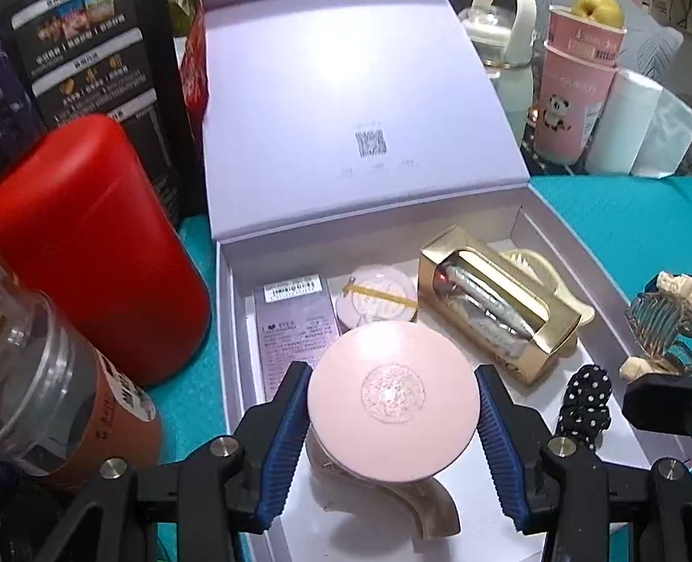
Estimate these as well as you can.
Looking at this photo, what's the depth of point x=325, y=488? Roughly is fine.
=> 185 millimeters
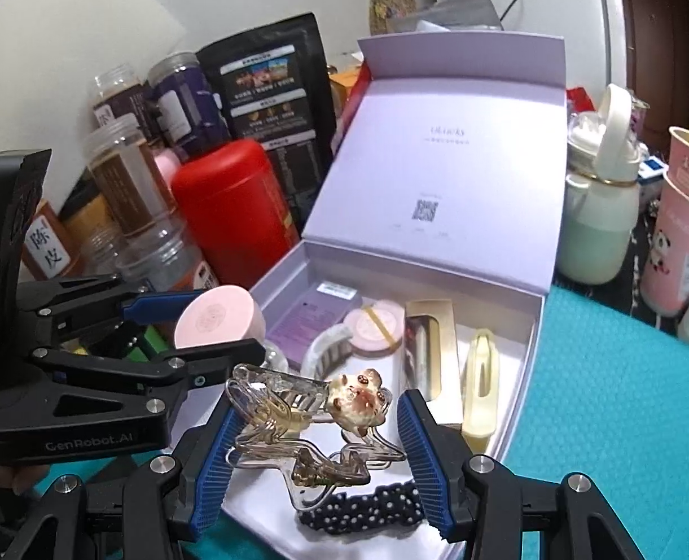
Looking at this photo, what's the depth of point x=140, y=65? Roughly is fine.
=> 312 millimeters
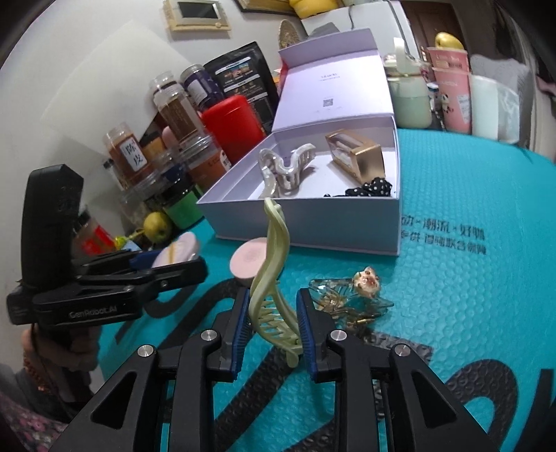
Looking at this photo, what's the depth of point x=385, y=140? Roughly is fine.
=> 281 millimeters
